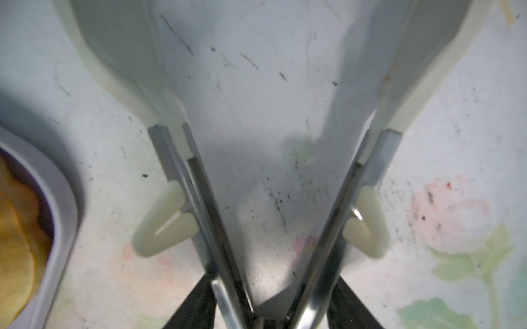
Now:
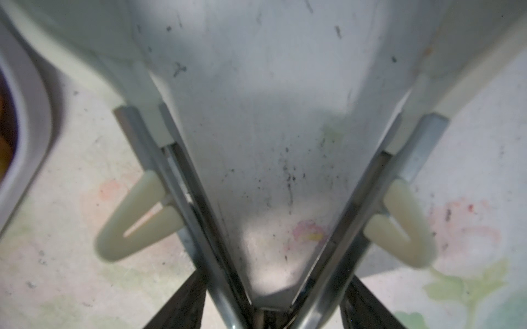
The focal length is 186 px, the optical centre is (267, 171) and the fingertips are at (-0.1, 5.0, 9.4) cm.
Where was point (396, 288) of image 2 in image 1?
[406, 278]
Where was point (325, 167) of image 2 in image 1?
[304, 184]
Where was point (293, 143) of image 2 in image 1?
[271, 172]
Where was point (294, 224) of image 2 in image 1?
[292, 241]
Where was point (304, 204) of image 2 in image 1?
[296, 221]
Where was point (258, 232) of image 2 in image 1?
[263, 256]
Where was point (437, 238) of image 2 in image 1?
[428, 221]
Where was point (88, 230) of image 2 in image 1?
[119, 289]
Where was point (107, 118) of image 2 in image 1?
[118, 192]
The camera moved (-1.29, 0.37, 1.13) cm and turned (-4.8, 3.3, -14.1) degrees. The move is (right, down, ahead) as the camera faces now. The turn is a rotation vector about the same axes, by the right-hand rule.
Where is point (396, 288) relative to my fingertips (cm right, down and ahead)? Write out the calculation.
In image 1: (406, 278)
Lens distortion: small
Corrected for the turn = (406, 278) rotated by (4.8, -3.3, 14.1) degrees = (359, 281)
Shift in x = 359 - 396 = -37 px
Pixels from centre = 359 - 267 = 92 px
Depth = (focal length × move right - pixels from centre × move ahead) / shift = (186 × (-1.29) - 92 × 1.13) / (-37) = (-239.94 - 103.96) / (-37) = -343.9 / (-37) = 9.3 cm
Right of the camera ≈ 6.4 cm
Down from the camera ≈ 5.5 cm
From the fingertips = (right, down, depth) - fingertips = (6.4, 5.5, 9.3) - (-0.1, 5.0, 9.4) = (6.5, 0.5, -0.1) cm
Between the fingers? no
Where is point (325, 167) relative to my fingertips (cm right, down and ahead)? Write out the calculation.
In image 1: (304, 184)
Lens distortion: small
Corrected for the turn = (304, 184) rotated by (4.8, -3.3, 14.1) degrees = (291, 176)
Shift in x = 291 - 325 = -34 px
Pixels from centre = 291 - 267 = 24 px
Depth = (focal length × move right - pixels from centre × move ahead) / shift = (186 × (-1.29) - 24 × 1.13) / (-34) = (-239.94 - 27.12) / (-34) = -267.06 / (-34) = 7.9 cm
Right of the camera = (x - centre x) × depth / focal length = (325 - 267) × 7.9 / 186 = 2.5 cm
Down from the camera = (y - centre y) × depth / focal length = (167 - 171) × 7.9 / 186 = -0.2 cm
From the fingertips = (right, down, depth) - fingertips = (2.5, -0.2, 7.9) - (-0.1, 5.0, 9.4) = (2.6, -5.2, -1.5) cm
Between the fingers? no
